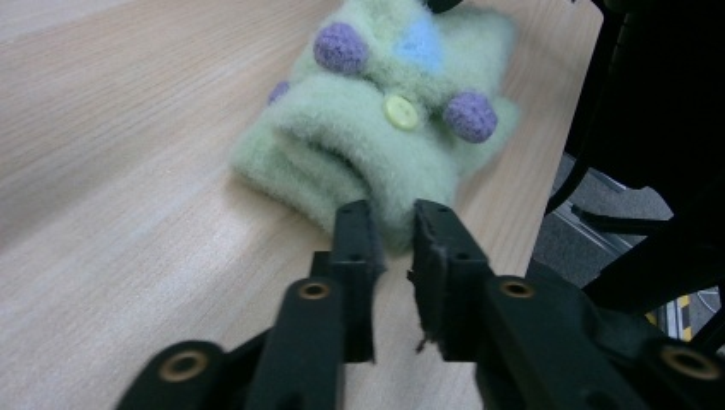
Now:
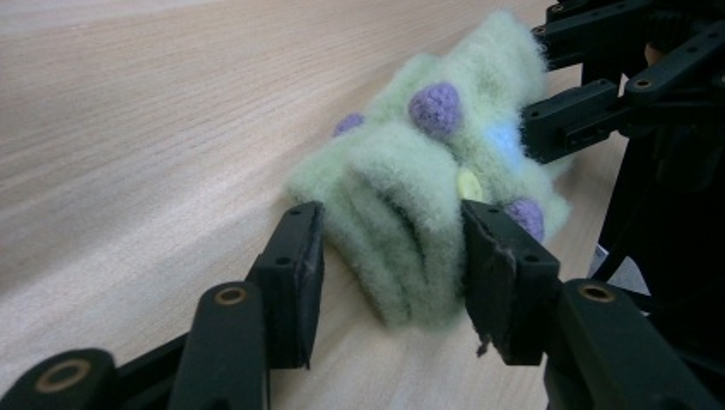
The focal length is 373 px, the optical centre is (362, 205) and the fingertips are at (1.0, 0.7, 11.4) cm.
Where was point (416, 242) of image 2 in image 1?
[360, 179]
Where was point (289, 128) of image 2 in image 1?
[223, 102]
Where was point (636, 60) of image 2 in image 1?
out of view
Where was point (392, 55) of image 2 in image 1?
[321, 17]
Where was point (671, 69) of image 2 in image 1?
out of view
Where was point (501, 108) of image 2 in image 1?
[400, 17]
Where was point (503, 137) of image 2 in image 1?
[412, 45]
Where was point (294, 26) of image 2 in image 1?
[217, 8]
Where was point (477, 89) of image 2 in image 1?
[372, 17]
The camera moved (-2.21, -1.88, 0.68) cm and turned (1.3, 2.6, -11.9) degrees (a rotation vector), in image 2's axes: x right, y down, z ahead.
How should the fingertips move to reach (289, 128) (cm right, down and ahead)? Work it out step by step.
Same point in image 1: (223, 102)
Lens distortion: small
Corrected for the turn = (223, 102) rotated by (-1.3, -2.6, 11.9) degrees = (228, 81)
Parallax in x = 228 − 289 = -61 px
Pixels from centre = 228 − 362 = -134 px
Depth = (focal length × move right − pixels from centre × move ahead) ÷ parallax = (373 × (-2.21) − (-134) × 0.68) ÷ (-61) = (-824.33 − (-91.12)) ÷ (-61) = -733.21 ÷ (-61) = 12.0 cm
Right of the camera = (x − centre x) × depth ÷ focal length = (289 − 362) × 12.0 ÷ 373 = -2.3 cm
Down from the camera = (y − centre y) × depth ÷ focal length = (128 − 205) × 12.0 ÷ 373 = -2.5 cm
From the fingertips = (right, down, depth) − fingertips = (-2.3, -2.5, 12.0) − (1.0, 0.7, 11.4) = (-3.3, -3.2, 0.6) cm
Between the fingers? no
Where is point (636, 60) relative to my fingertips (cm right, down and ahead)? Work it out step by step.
Same point in image 1: out of view, so can't triangulate
Estimated depth ≈ 17.6 cm
Right of the camera ≈ 13.1 cm
Down from the camera ≈ -6.9 cm
From the fingertips = (right, down, depth) − fingertips = (13.1, -6.9, 17.6) − (1.0, 0.7, 11.4) = (12.1, -7.6, 6.2) cm
Between the fingers? no
